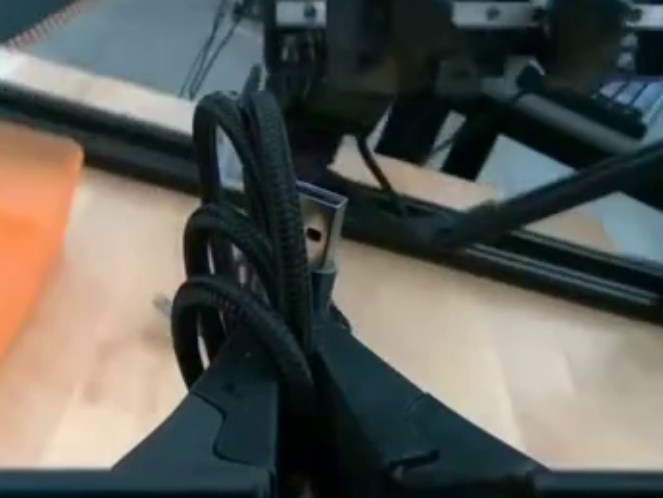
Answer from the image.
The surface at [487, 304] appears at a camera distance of 0.52 m.
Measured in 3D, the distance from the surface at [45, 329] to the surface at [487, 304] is 0.34 m.
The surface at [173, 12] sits 3.13 m from the camera.
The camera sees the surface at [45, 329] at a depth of 0.35 m.
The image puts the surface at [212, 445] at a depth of 0.06 m.
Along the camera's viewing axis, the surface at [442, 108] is 0.81 m out.
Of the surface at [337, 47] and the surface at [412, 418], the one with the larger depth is the surface at [337, 47].
